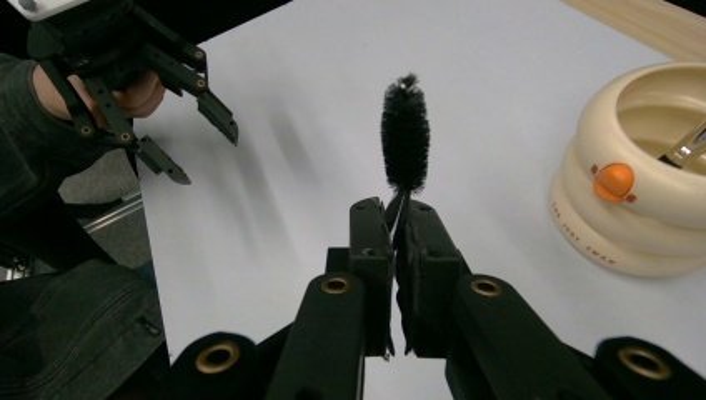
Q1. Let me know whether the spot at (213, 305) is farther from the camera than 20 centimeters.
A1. Yes

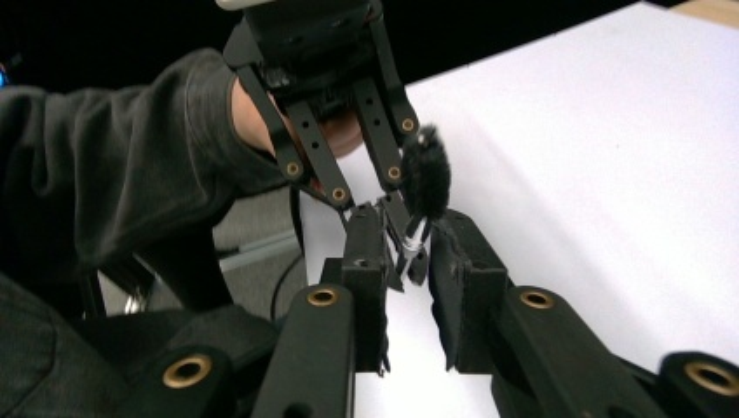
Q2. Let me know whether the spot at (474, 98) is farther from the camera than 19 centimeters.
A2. Yes

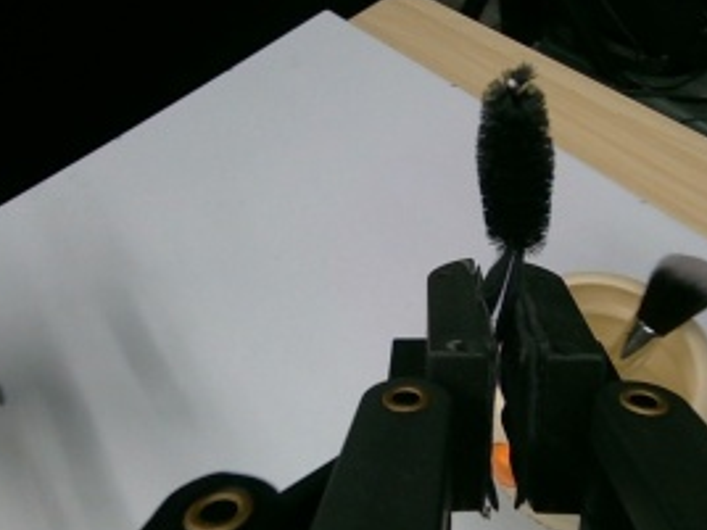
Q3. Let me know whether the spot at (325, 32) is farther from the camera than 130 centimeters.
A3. No

